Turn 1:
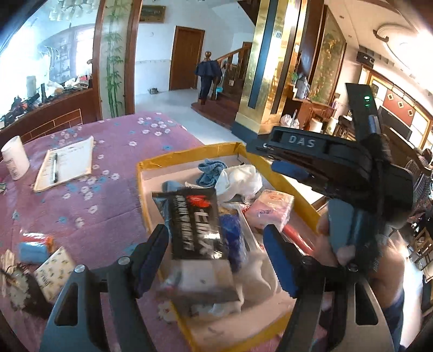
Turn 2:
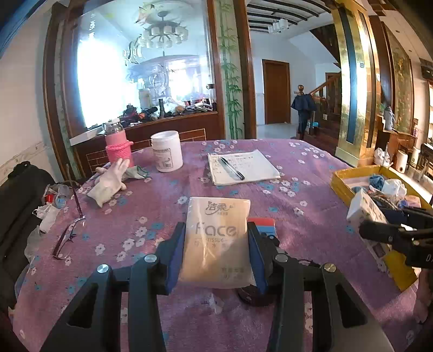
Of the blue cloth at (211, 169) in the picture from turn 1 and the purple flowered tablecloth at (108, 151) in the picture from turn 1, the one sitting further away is the purple flowered tablecloth.
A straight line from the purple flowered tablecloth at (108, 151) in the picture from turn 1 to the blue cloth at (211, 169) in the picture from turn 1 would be 11.2 inches long.
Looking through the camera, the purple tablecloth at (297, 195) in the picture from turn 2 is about 12.9 inches away.
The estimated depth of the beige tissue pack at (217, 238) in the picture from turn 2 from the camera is 4.2 inches.
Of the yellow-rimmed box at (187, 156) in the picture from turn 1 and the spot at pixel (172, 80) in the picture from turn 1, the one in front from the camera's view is the yellow-rimmed box at (187, 156) in the picture from turn 1.
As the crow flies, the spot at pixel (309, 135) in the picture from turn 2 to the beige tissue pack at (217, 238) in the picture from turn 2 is 136.0 inches.
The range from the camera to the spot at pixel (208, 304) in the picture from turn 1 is 5.3 inches.
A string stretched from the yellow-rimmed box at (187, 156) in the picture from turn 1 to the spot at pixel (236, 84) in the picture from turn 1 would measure 129.2 inches.
